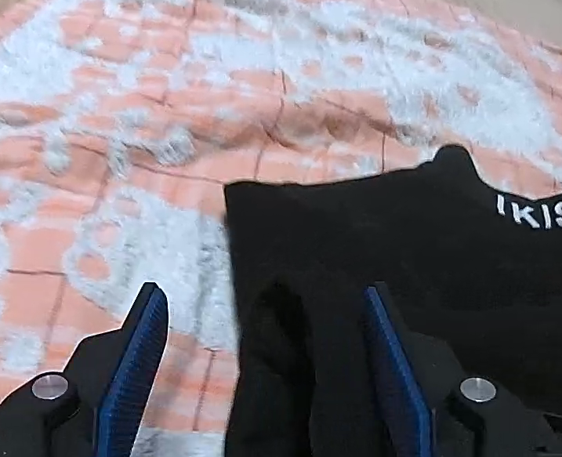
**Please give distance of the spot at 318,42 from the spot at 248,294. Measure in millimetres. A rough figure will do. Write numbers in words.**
two hundred fifty-eight millimetres

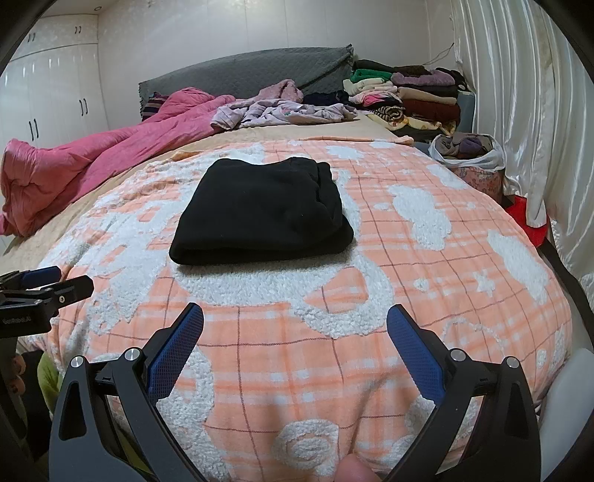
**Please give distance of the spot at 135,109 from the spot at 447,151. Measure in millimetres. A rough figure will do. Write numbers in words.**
three thousand seventy-four millimetres

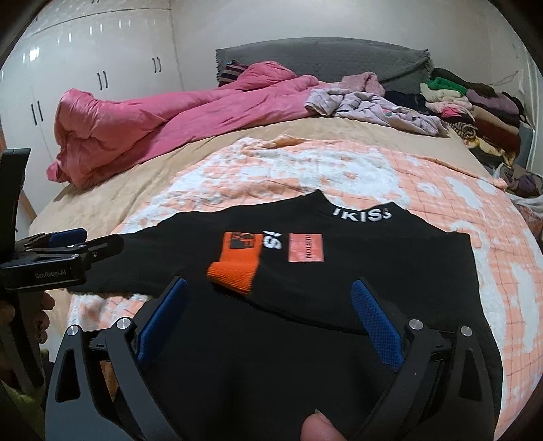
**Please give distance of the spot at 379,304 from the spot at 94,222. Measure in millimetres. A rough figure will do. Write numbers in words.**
five hundred eighty-three millimetres

